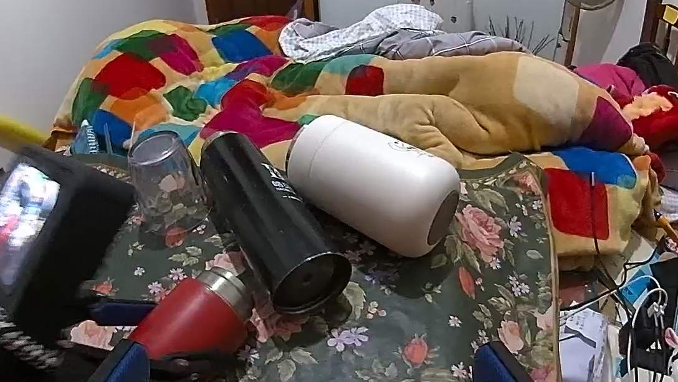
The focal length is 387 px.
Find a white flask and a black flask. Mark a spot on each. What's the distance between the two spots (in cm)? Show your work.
White flask: at (372, 184), depth ≈ 28.6 cm
Black flask: at (273, 234), depth ≈ 27.4 cm
Gap in the image plane ≈ 8.3 cm
Depth gap = 28.6 - 27.4 = 1.2 cm
Straight-line distance = sqrt(gap in the image plane^2 + depth gap^2) = sqrt(8.3^2 + 1.2^2) = 8.4 cm
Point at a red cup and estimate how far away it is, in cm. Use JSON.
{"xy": [195, 318], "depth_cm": 24.0}
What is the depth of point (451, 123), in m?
0.594
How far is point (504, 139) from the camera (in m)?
0.571
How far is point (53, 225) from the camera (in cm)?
10.8
